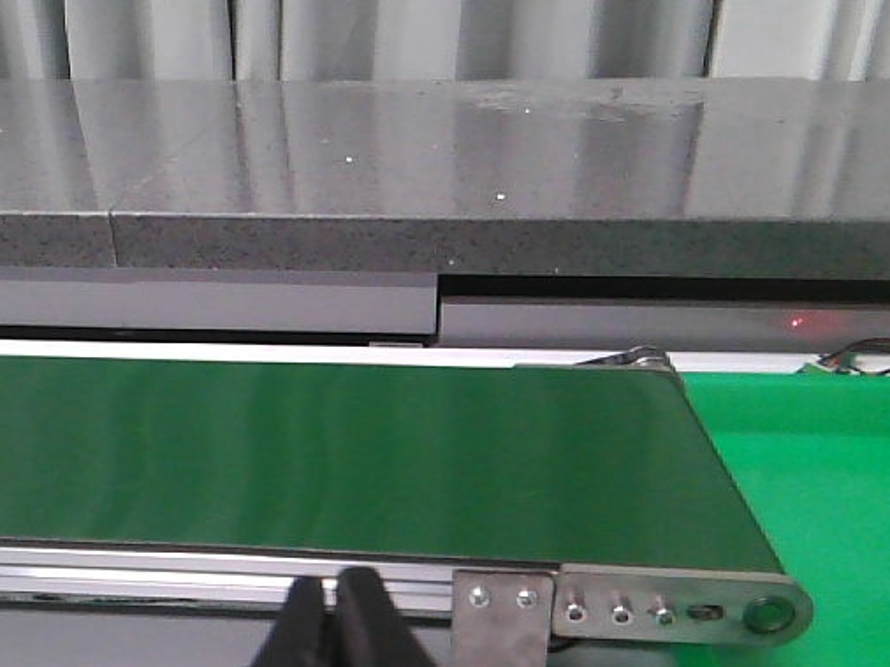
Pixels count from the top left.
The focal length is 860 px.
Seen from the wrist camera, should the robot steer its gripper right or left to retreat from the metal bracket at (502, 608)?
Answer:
left
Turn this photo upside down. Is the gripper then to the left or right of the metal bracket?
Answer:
right
